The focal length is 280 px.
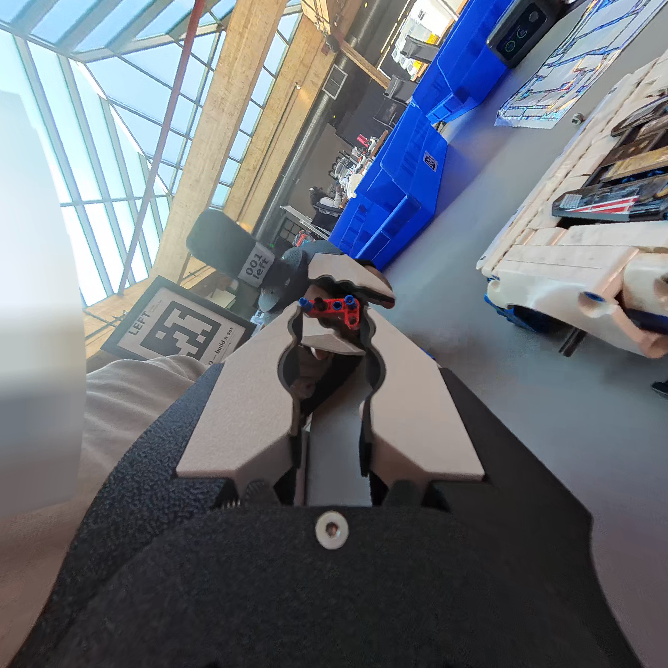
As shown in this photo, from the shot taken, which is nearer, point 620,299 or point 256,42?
point 620,299

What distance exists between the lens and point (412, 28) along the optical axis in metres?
3.813

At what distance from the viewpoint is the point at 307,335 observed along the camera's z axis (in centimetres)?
21.5

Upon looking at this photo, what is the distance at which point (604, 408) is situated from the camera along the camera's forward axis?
0.107 metres

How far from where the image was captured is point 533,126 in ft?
0.898

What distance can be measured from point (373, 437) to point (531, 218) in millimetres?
127

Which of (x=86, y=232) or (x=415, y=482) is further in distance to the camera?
(x=86, y=232)

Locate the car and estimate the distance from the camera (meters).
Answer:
[564, 253], 0.101 meters

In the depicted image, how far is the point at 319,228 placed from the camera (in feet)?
14.685

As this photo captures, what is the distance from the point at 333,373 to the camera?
1.257ft

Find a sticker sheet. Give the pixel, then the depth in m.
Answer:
[578,61], 0.263 m

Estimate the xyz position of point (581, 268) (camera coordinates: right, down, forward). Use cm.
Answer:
(8.0, -2.1, 9.1)

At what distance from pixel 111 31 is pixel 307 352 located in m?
6.610

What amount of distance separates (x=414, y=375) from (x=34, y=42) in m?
6.191

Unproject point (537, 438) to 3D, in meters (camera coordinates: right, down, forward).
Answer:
(0.089, 0.046, 0.123)

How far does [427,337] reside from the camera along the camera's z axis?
9.65 inches

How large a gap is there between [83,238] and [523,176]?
6770 millimetres

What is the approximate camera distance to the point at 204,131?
14.994 ft

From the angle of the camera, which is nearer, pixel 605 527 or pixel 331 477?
pixel 605 527
